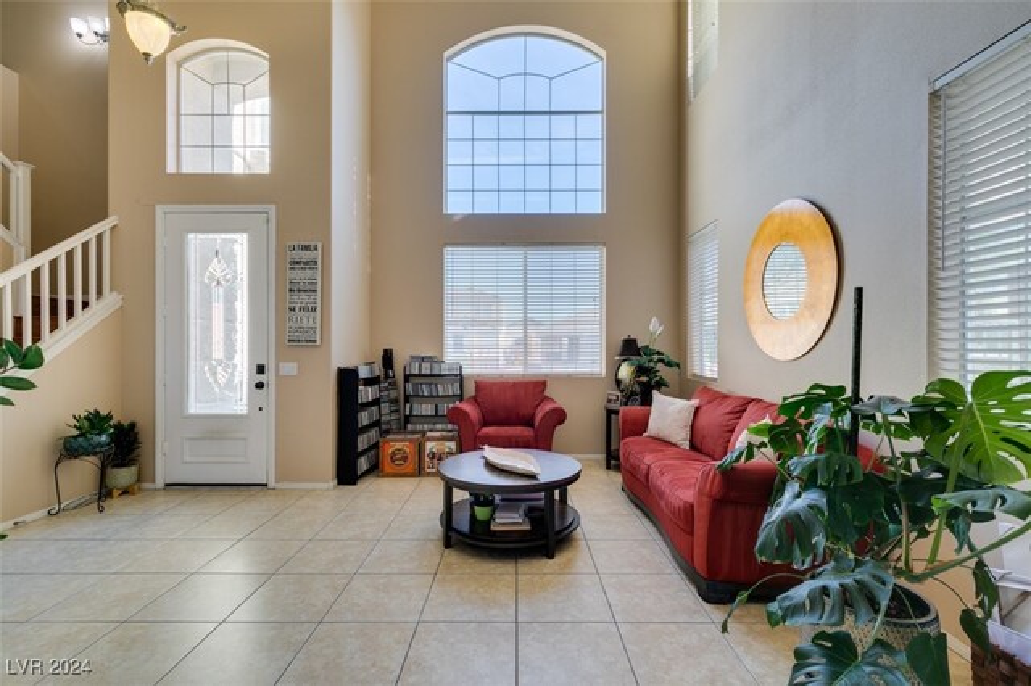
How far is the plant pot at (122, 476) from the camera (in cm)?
382.0
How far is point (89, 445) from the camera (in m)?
3.447
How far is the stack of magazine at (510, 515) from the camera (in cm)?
291.0
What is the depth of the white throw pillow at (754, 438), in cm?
252.7
